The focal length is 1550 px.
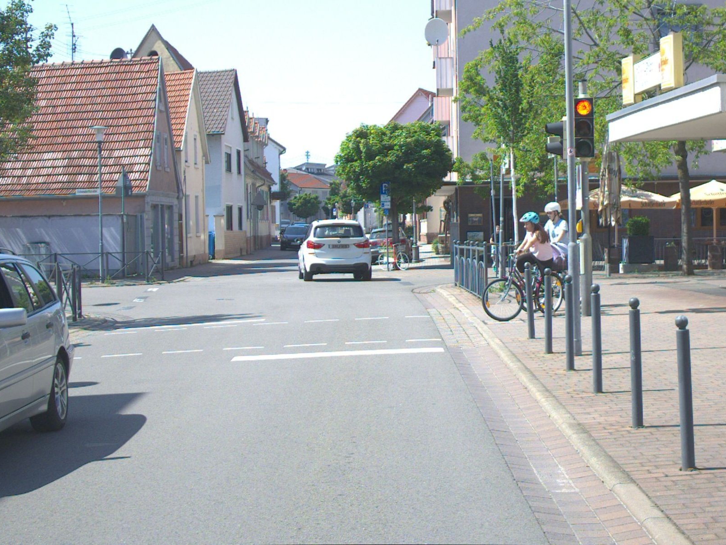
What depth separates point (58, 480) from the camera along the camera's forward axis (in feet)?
31.4

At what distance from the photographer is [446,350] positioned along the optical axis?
1767 centimetres

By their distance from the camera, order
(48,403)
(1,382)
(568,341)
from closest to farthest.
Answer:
1. (1,382)
2. (48,403)
3. (568,341)

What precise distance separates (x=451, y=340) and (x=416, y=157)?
109ft

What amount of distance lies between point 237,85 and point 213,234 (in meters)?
13.2

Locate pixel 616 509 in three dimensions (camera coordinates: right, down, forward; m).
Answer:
(1.38, 1.29, 8.48)

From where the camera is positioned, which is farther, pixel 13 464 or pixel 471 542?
pixel 13 464

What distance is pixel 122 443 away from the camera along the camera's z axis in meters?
11.2

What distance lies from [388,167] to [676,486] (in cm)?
4351

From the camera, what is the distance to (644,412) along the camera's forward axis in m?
10.9

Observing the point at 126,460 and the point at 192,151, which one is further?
the point at 192,151

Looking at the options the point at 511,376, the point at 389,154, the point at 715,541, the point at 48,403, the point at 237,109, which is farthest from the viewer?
the point at 237,109

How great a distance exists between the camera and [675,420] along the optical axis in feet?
37.1

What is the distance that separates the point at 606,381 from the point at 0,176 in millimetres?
37645

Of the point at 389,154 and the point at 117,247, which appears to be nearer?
the point at 117,247

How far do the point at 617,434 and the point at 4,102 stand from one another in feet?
55.9

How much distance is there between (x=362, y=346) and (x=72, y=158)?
123 feet

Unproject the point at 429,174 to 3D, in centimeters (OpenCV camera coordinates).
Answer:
(223, -326, 5217)

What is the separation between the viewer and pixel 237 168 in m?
72.8

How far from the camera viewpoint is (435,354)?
17236mm

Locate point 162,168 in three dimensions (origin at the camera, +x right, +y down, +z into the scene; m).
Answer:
(-6.83, -3.51, 53.10)

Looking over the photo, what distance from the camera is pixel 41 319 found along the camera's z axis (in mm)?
10544

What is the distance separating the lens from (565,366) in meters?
15.2
